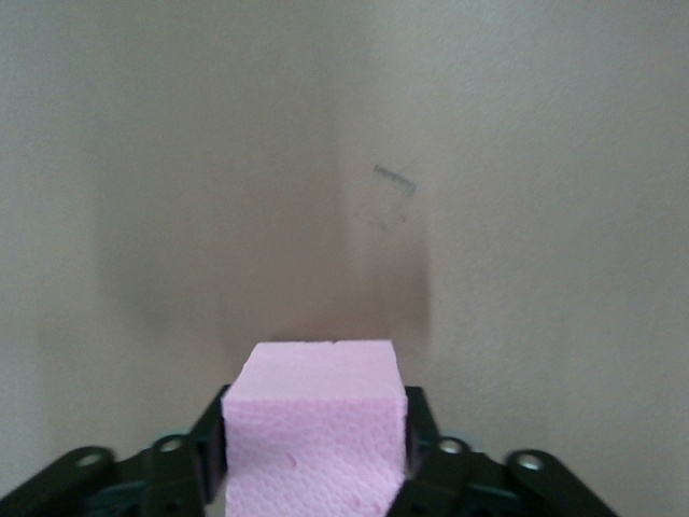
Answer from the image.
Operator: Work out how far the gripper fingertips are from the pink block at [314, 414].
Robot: 44 mm.
